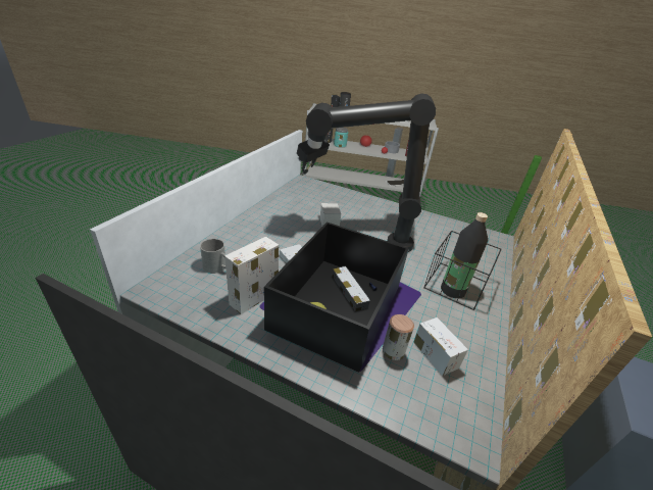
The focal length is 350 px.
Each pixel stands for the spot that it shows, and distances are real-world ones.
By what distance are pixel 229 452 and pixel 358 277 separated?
67.0 cm

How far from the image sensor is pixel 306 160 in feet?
4.08

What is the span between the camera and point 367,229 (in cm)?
156.7

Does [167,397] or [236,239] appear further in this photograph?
[236,239]

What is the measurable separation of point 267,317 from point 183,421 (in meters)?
0.33

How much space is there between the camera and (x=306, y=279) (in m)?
1.22

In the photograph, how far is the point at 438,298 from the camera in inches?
48.43

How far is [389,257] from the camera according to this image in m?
1.21

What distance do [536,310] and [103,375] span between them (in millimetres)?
1203

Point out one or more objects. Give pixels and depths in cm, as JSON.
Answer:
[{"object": "mug", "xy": [213, 258], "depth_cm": 119.7}, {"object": "box", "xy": [440, 346], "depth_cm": 95.2}]

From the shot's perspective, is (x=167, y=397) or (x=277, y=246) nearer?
(x=167, y=397)

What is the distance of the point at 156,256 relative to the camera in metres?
1.20

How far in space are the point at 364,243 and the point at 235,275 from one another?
45.4 centimetres

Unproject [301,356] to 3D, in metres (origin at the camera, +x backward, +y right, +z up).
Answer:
(-0.980, -0.069, -0.309)

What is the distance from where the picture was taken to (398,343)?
0.95 metres

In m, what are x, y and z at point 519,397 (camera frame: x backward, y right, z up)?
(-0.817, 0.446, -0.352)

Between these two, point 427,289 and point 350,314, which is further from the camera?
point 427,289

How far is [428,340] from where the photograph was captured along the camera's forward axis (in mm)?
994
